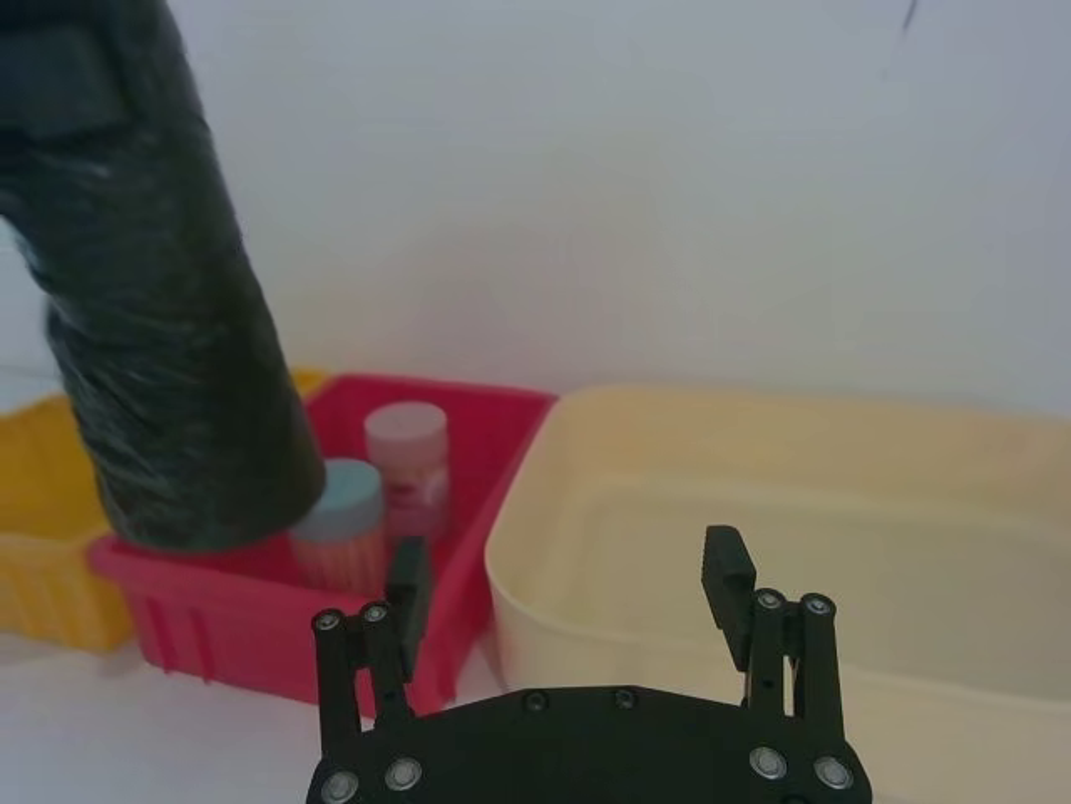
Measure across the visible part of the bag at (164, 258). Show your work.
Physical size ≈ 4.5 cm
Opposite edges: (47, 298), (239, 234)
Size in pixels = √((239 - 47)² + (298 - 234)²) = 202 px
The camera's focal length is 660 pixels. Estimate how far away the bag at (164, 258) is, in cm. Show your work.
Depth = focal length · physical size / size in pixels = 660 · 4.5 / 202 = 14.7 cm
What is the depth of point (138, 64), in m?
0.132
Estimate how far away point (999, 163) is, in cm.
42.8
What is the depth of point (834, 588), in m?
0.385
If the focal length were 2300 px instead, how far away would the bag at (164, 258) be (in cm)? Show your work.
Depth = focal length · physical size / size in pixels = 2300 · 4.5 / 202 = 51.2 cm
